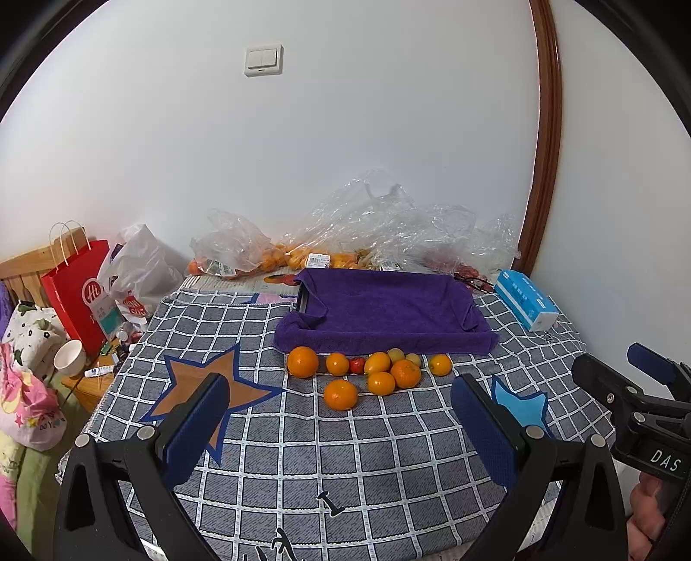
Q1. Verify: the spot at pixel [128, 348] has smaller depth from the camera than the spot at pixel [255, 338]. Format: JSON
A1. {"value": false}

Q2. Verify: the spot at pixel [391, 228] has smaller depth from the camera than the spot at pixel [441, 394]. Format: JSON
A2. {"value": false}

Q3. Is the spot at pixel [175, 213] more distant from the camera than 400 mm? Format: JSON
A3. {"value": true}

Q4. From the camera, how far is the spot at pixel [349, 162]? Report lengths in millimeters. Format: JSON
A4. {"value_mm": 578}

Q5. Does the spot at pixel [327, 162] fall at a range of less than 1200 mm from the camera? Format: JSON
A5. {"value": true}

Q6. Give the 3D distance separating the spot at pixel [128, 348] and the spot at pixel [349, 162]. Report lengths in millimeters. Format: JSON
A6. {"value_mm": 756}

